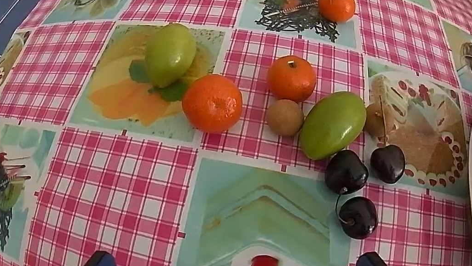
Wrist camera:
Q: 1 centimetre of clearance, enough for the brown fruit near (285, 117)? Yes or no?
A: No.
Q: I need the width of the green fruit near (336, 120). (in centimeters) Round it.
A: 3 centimetres.
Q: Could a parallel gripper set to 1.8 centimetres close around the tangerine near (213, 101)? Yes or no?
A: No.
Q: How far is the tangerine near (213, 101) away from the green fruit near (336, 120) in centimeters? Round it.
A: 8 centimetres.
